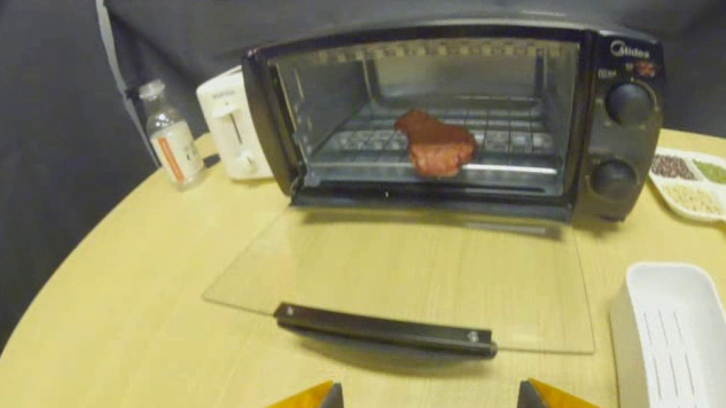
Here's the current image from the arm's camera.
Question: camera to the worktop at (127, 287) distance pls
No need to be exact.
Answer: around 35 centimeters

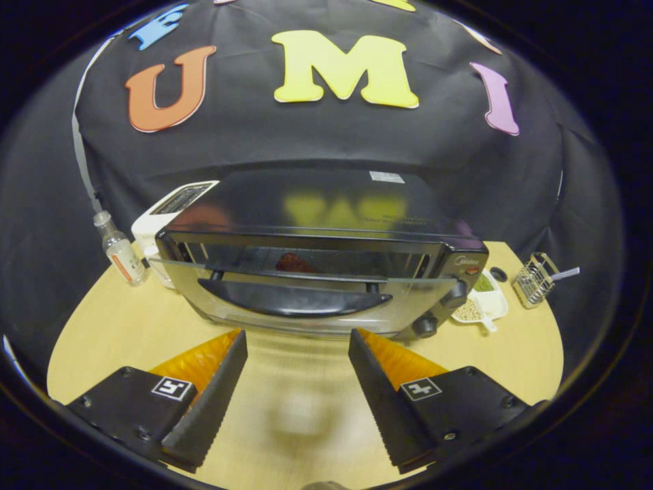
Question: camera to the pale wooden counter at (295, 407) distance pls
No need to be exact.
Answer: around 19 centimeters

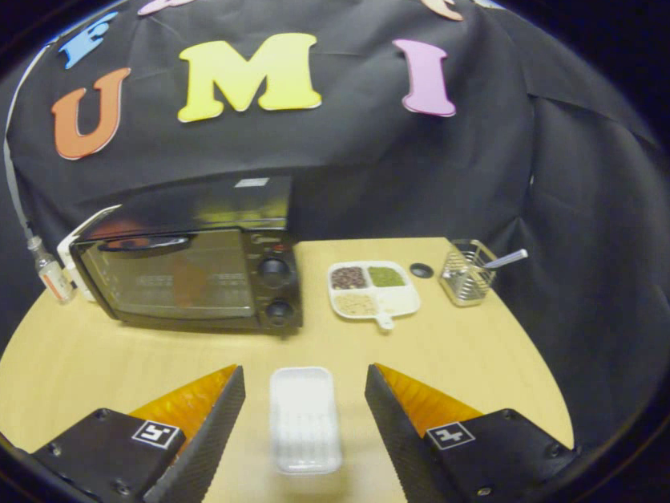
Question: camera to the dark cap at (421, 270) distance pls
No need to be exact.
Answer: around 53 centimeters

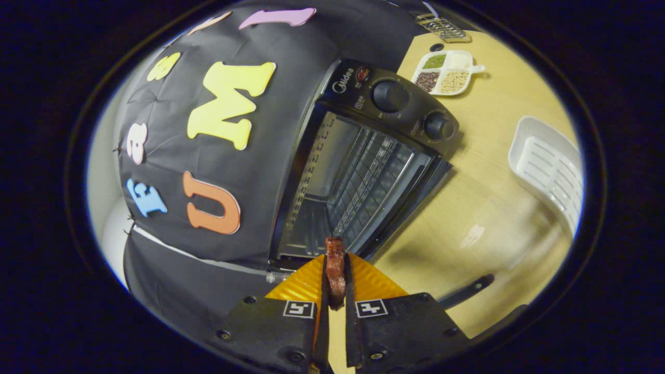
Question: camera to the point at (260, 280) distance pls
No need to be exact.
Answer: around 71 centimeters

